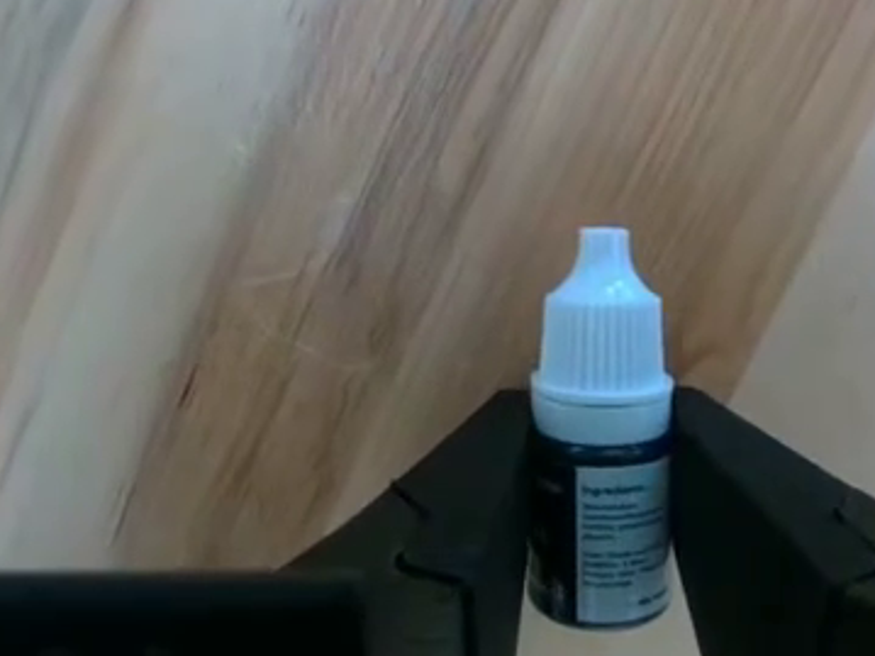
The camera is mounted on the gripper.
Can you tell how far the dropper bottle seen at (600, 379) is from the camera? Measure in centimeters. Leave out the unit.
9.0
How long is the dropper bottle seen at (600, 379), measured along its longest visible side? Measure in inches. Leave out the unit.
1.9
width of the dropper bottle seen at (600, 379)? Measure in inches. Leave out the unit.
0.6
